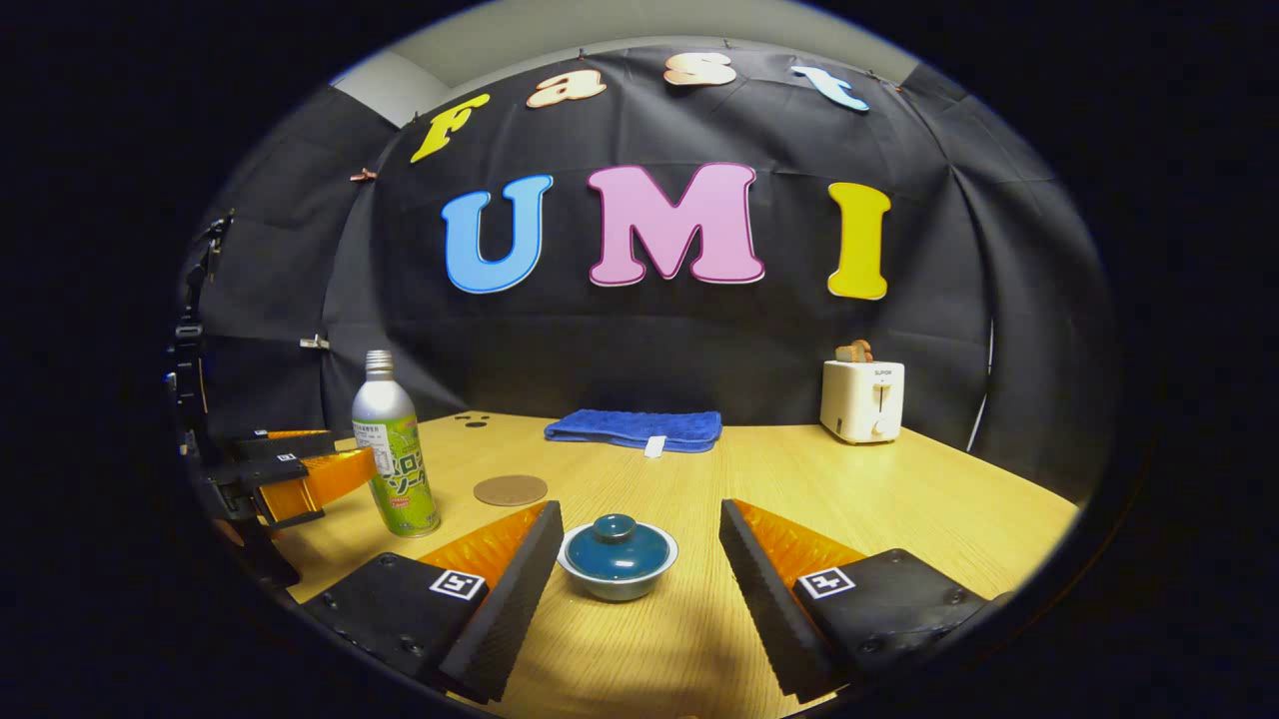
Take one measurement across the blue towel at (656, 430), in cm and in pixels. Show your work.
Actual size ≈ 36.0 cm
Opposite edges: (545, 429), (720, 432)
Size in pixels = √((720 - 545)² + (432 - 429)²) = 175 px
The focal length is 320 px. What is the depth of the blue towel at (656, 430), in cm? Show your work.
Depth = focal length · actual size / size in pixels = 320 · 36.0 / 175 = 65.8 cm
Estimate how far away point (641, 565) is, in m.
0.15
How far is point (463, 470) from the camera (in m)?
0.41
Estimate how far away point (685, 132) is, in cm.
54.8
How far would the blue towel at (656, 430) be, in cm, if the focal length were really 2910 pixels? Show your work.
Depth = focal length · actual size / size in pixels = 2910 · 36.0 / 175 = 598.6 cm
